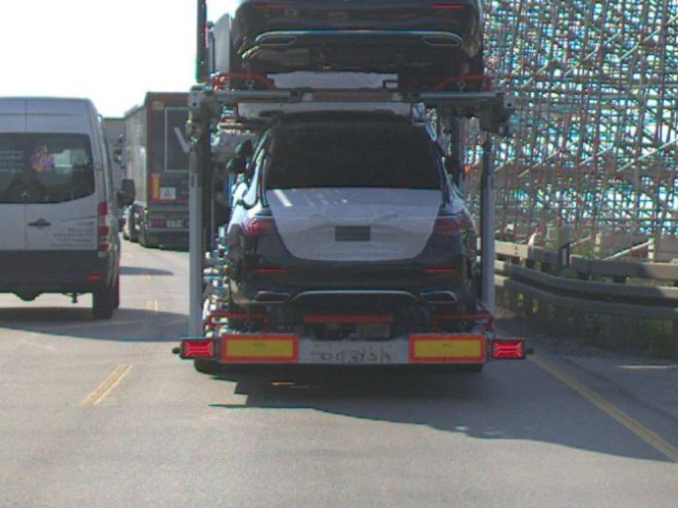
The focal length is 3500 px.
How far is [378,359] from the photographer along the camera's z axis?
83.0ft

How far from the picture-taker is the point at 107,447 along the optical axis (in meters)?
20.9

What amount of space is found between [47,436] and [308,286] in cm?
375

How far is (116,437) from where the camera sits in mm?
21879

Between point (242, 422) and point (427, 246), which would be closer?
point (242, 422)

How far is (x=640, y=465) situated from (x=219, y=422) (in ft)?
14.7

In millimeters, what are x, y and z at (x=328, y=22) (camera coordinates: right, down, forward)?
(-78, -1652, 25121)

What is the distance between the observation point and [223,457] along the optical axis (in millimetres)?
20335

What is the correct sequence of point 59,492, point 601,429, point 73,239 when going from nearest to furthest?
point 59,492 → point 601,429 → point 73,239

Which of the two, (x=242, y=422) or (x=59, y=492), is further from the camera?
(x=242, y=422)

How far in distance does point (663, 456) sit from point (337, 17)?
5.89 meters

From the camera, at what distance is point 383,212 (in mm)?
25091

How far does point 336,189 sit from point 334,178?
0.08m

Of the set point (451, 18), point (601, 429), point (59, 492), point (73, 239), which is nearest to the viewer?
point (59, 492)

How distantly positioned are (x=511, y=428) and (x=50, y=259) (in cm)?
1759

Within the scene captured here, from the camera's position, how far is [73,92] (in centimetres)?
4017

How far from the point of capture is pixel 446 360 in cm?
2538

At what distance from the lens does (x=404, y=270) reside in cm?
2686

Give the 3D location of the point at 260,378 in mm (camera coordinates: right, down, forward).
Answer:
(-637, 1008, 28528)

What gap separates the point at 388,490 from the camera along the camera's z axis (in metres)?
18.0

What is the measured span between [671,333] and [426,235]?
1102 centimetres

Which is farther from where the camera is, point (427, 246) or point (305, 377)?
point (305, 377)

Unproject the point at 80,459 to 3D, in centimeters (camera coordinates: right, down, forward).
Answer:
(-147, 117, 2000)
